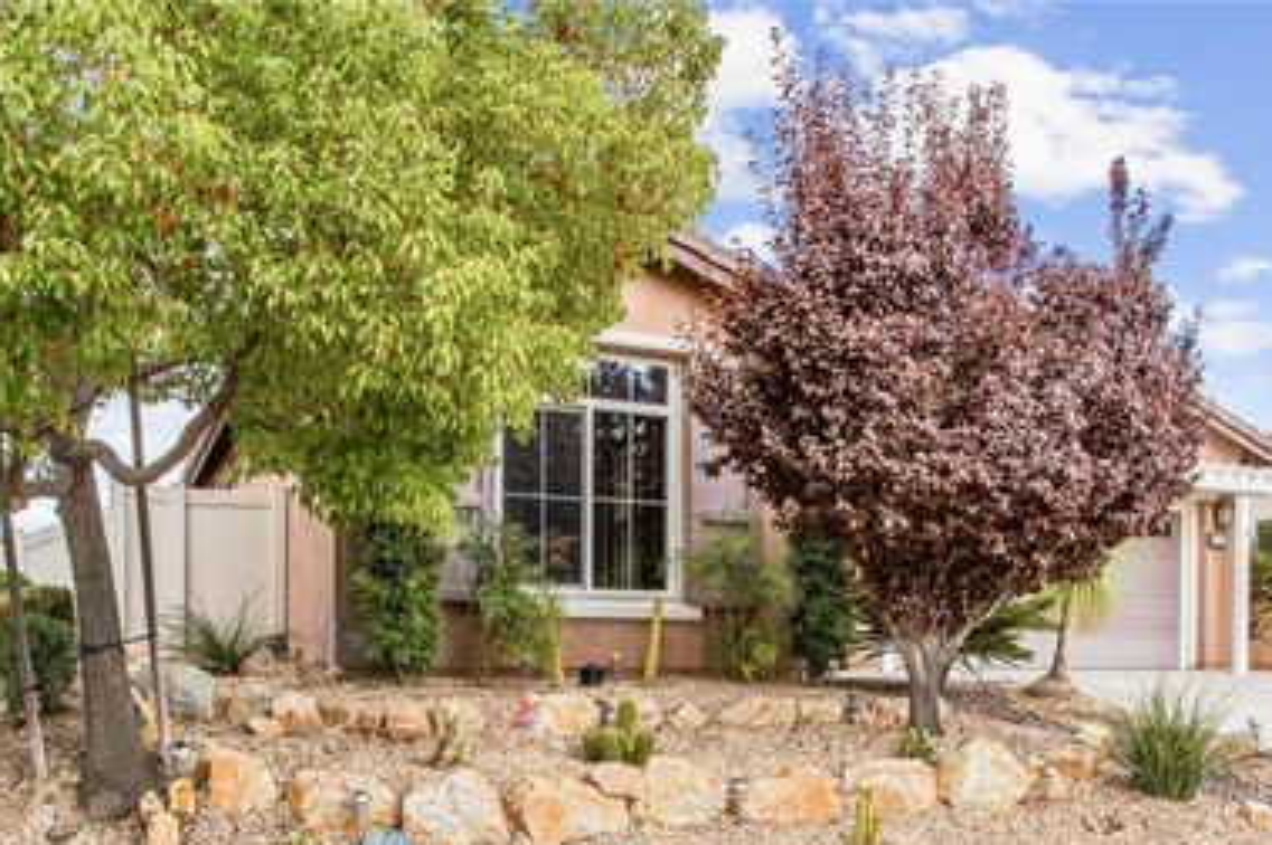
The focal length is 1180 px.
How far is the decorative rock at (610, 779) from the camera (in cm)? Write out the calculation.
Edges: (584, 772), (642, 785)
Real size ≈ 30.9 cm
Size in pixels = √((642 − 584)² + (785 − 772)²) = 59 px
Depth = focal length × real size / size in pixels = 1180 × 30.9 / 59 = 618.0 cm
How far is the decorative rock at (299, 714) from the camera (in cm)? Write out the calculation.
Edges: (269, 714), (320, 714)
Real size ≈ 30.4 cm
Size in pixels = 320 − 269 = 51 px
Depth = focal length × real size / size in pixels = 1180 × 30.4 / 51 = 703.4 cm
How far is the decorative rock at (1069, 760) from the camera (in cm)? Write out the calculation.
Edges: (1041, 756), (1098, 760)
Real size ≈ 37.9 cm
Size in pixels = √((1098 − 1041)² + (760 − 756)²) = 57 px
Depth = focal length × real size / size in pixels = 1180 × 37.9 / 57 = 784.6 cm
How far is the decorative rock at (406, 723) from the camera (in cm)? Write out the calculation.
Edges: (379, 725), (432, 725)
Real size ≈ 31.6 cm
Size in pixels = 432 − 379 = 53 px
Depth = focal length × real size / size in pixels = 1180 × 31.6 / 53 = 703.5 cm
